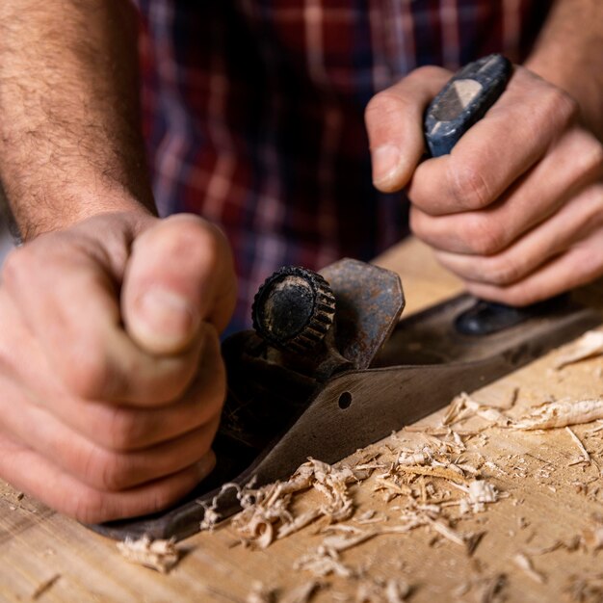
[request] For a two-finger grasp, how wide is the hand plane at <358, 352>?
a) 1.9 in
b) 2.7 in
[reply] b
